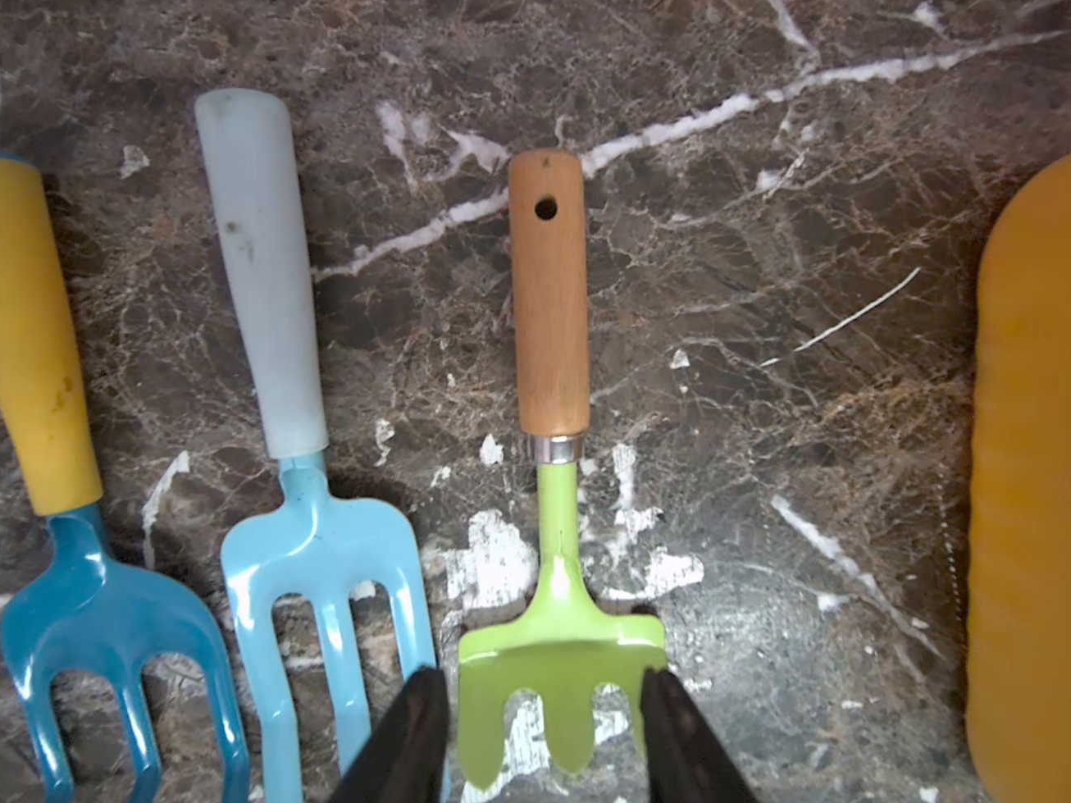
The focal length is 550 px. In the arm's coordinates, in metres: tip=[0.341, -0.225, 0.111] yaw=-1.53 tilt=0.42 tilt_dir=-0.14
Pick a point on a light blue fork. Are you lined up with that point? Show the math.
Light blue fork: pixel (322, 545)
Spot straight below the gripper: (520, 524)
Offset right in the image ~ -0.065 m
Offset up in the image ~ -0.002 m
Image right, in the arm's axes = (cos(yaw), sin(yaw)) = (cos(-1.53), sin(-1.53)) = (0.041, -0.999)
Image up, in the arm's axes = (-sin(yaw), cos(yaw)) = (0.999, 0.041)
Move = offset right * image right + offset up * image up = -0.065 * (0.041, -0.999) + (-0.002) * (0.999, 0.041) = (-0.005, 0.065) m
Goal = tip + move = (0.341, -0.225) + (-0.005, 0.065) = (0.336, -0.160) m
Distance to move = sqrt((-0.005)**2 + 0.065**2) = 0.065 m
Lined up (within 0.02 m)? 0.065 >= 0.02, so no
